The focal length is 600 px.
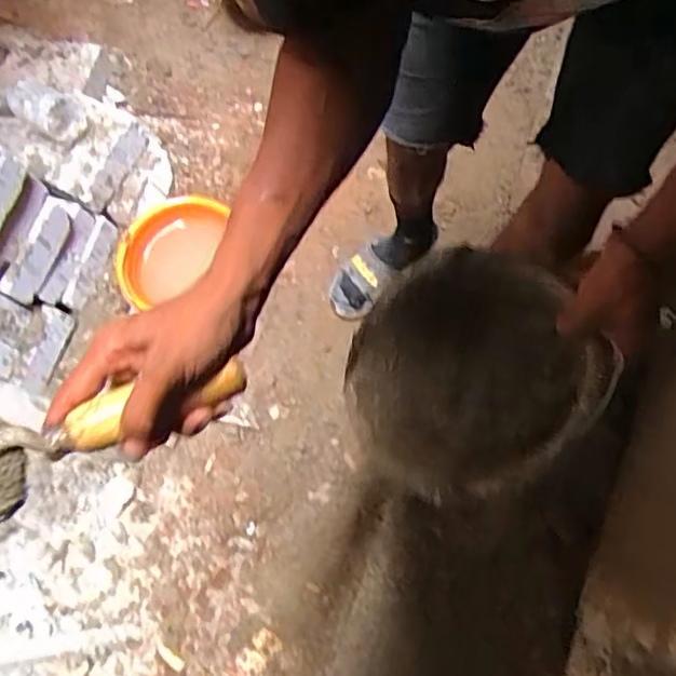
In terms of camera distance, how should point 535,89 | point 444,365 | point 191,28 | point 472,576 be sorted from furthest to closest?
point 191,28
point 535,89
point 472,576
point 444,365

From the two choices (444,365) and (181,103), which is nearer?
(444,365)

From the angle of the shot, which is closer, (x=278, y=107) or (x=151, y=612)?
(x=278, y=107)

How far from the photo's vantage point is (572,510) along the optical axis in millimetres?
1041

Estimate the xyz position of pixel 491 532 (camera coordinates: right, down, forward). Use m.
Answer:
(0.273, 0.346, 1.068)

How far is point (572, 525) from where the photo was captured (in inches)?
40.72

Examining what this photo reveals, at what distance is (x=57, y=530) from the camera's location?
114.8 centimetres

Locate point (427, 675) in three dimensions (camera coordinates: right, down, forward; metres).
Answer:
(0.150, 0.568, 1.014)

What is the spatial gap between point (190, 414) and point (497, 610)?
0.846 m

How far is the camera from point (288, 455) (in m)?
1.223

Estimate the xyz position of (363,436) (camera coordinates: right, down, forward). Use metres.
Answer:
(0.028, 0.108, 0.656)

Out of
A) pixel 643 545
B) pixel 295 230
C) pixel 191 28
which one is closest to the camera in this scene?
pixel 295 230

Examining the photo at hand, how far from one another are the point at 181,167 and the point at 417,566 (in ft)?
3.263

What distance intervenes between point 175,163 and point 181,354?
1.142m

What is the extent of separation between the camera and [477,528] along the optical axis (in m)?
1.074

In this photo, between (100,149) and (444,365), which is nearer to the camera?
(444,365)

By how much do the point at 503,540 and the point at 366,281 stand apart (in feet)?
1.847

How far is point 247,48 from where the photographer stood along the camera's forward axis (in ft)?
5.164

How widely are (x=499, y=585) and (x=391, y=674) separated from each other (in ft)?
0.777

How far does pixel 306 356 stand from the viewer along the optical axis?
122.6 cm

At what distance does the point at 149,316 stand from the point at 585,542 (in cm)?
91.1

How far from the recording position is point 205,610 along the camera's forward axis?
110.7cm

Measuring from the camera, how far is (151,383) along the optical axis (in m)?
0.356
